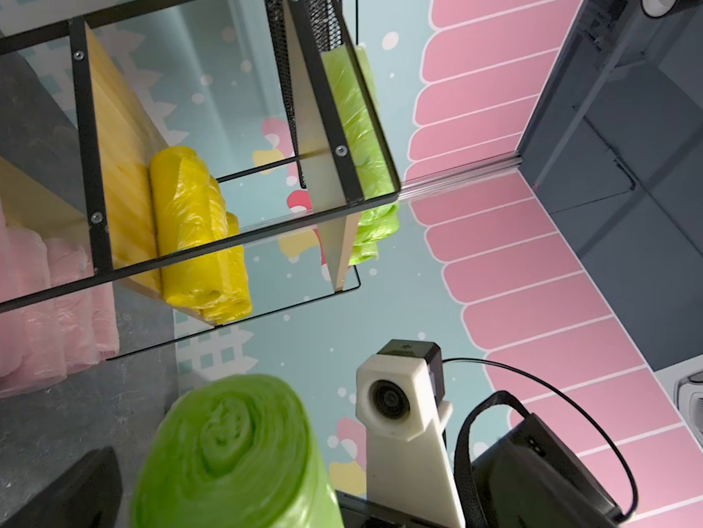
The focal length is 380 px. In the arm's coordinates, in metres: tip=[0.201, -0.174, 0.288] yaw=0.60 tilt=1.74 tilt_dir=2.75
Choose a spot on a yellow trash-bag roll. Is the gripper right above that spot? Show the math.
Yellow trash-bag roll: pixel (190, 205)
Where the gripper would land: left of the image
Error right in the image ≈ -0.148 m, ignoring height (the point only appears right of the landing spot because of the viewpoint)
Error up in the image ≈ 0.227 m
Image right, in the arm's axes = (cos(yaw), sin(yaw)) = (cos(0.60), sin(0.60)) = (0.825, 0.565)
Image up, in the arm's axes = (-sin(yaw), cos(yaw)) = (-0.565, 0.825)
Move = error right × image right + error up × image up = -0.148 × (0.825, 0.565) + 0.227 × (-0.565, 0.825) = (-0.250, 0.104) m
Target = tip + move = (0.201, -0.174) + (-0.250, 0.104) = (-0.049, -0.070) m
Distance to move = √((-0.250)² + 0.104²) = 0.271 m
Lined up (within 0.02 m)? 0.271 ≥ 0.02, so no
